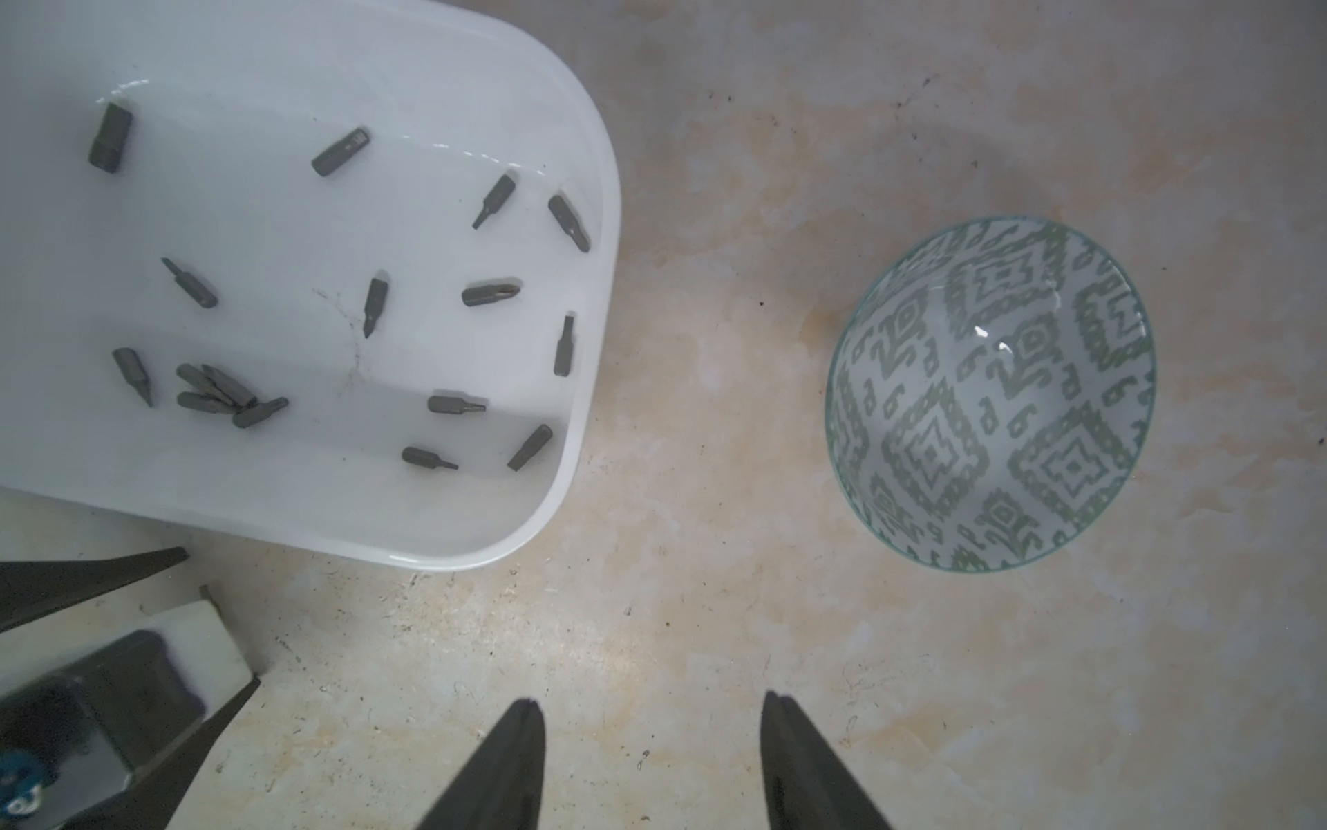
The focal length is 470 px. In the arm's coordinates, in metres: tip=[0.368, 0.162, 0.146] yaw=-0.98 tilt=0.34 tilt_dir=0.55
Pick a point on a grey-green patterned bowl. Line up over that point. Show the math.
Grey-green patterned bowl: at (992, 387)
Going straight down, the gripper lands at: (654, 508)
Gap right in the picture ≈ 0.151 m
Gap up in the picture ≈ 0.056 m
Picture right, in the arm's axes = (cos(yaw), sin(yaw)) = (cos(-0.98), sin(-0.98)) = (0.557, -0.830)
Picture up, in the arm's axes = (-sin(yaw), cos(yaw)) = (0.830, 0.557)
Move = gap right × picture right + gap up × picture up = 0.151 × (0.557, -0.830) + 0.056 × (0.830, 0.557) = (0.131, -0.094) m
Goal = tip + move = (0.368, 0.162) + (0.131, -0.094) = (0.499, 0.068) m
Length of the move = √(0.131² + (-0.094)²) = 0.161 m
Lined up before moving (within 0.02 m)? 0.161 ≥ 0.02, so no
